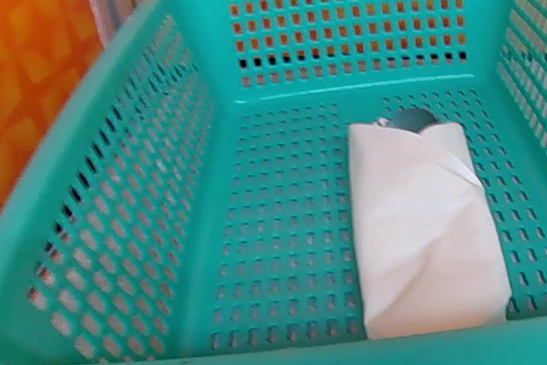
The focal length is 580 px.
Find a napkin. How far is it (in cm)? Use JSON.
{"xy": [429, 256], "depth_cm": 24.5}
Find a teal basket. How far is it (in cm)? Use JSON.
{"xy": [164, 284], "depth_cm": 26.1}
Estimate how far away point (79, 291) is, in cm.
19.5
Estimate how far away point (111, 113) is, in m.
0.249
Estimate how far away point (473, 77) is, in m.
0.408
